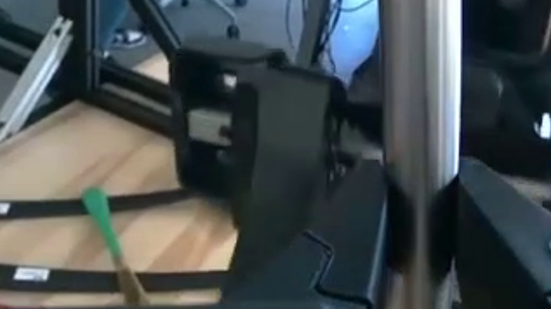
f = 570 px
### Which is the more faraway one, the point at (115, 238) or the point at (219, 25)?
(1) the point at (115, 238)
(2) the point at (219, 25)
(2) the point at (219, 25)

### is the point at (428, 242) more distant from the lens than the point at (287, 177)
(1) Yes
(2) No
(2) No

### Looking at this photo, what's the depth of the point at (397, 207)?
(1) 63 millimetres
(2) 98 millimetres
(2) 98 millimetres

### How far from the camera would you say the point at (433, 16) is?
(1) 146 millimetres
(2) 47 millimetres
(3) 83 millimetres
(3) 83 millimetres

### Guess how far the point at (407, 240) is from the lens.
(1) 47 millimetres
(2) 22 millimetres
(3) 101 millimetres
(3) 101 millimetres

